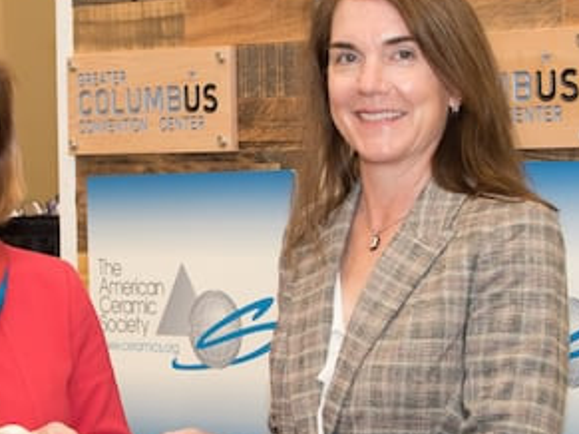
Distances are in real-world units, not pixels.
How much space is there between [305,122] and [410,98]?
27cm

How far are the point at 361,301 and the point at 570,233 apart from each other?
3.05 ft

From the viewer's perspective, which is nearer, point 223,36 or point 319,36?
point 319,36

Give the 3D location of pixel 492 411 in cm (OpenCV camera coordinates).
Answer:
(22, 21, 175)

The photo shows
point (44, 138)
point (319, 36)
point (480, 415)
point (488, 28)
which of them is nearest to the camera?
point (480, 415)

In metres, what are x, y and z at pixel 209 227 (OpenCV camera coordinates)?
(-0.15, 0.02, 3.09)

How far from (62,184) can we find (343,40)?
1407mm

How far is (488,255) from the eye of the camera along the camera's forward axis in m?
1.80

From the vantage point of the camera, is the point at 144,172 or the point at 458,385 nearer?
the point at 458,385

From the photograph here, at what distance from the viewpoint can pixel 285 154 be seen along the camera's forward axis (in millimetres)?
3036

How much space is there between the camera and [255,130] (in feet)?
10.1

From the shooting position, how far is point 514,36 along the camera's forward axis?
2.75 meters

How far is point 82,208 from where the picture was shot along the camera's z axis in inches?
127

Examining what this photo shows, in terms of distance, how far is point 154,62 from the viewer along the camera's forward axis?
313 centimetres

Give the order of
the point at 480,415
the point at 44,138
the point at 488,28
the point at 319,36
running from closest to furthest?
the point at 480,415 → the point at 319,36 → the point at 488,28 → the point at 44,138

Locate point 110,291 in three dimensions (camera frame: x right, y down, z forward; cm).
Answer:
(-36, 15, 319)

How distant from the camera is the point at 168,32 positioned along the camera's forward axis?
10.3 feet

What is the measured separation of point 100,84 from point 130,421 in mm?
669

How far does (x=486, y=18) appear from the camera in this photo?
9.20 ft

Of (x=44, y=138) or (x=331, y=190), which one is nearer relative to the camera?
(x=331, y=190)

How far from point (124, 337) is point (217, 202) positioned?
0.34 metres

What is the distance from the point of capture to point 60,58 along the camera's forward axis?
3282mm

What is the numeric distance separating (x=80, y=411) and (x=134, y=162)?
3.46 ft
